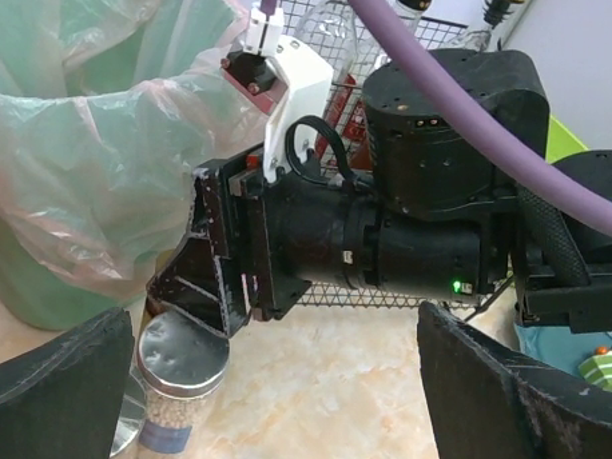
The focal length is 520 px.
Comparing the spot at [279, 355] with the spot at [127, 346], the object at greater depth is the spot at [279, 355].
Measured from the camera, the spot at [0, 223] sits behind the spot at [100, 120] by 6.1 cm.
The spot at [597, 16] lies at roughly 84.5 cm from the camera.
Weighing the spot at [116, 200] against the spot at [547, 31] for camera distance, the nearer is the spot at [116, 200].
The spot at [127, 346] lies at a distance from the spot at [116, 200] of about 18.5 cm.
